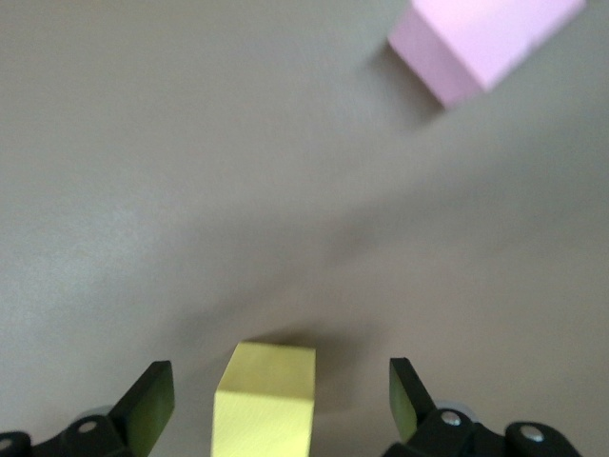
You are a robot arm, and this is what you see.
What is the current distance between the fingertips and the yellow block near x=265, y=394? Roughly is fine.

66 millimeters

Find the left/right offset of the light pink block near x=461, y=45 relative to the tips of the gripper. Roughly is fine.

right 87 millimeters

